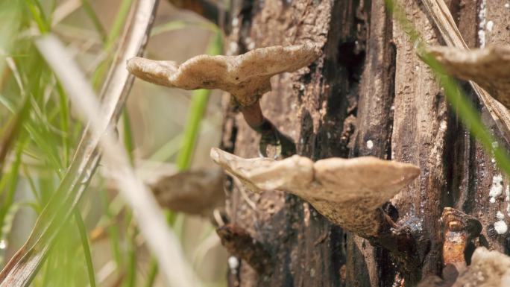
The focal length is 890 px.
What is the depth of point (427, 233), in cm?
21.3
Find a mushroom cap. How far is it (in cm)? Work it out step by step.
Pixel: (327, 184)
Edges: (212, 159), (394, 194)
Span in pixels = √((394 − 212)² + (194 − 159)²) = 185 px
Actual span ≈ 3.8 cm
Depth = focal length × actual span / span in pixels = 890 × 3.8 / 185 = 18.3 cm
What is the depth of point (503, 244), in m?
0.208
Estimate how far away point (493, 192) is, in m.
0.212
